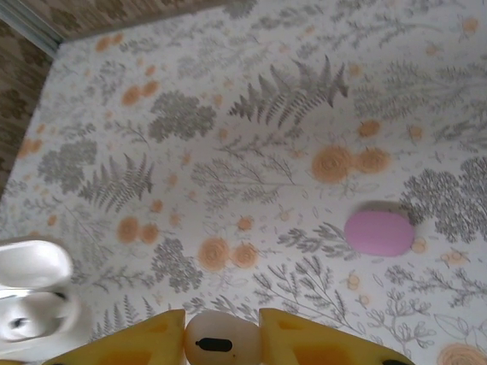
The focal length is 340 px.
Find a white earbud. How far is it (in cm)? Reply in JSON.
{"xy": [32, 317], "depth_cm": 11.4}
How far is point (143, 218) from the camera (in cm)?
47.6
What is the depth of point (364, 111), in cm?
37.5
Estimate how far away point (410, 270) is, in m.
0.308
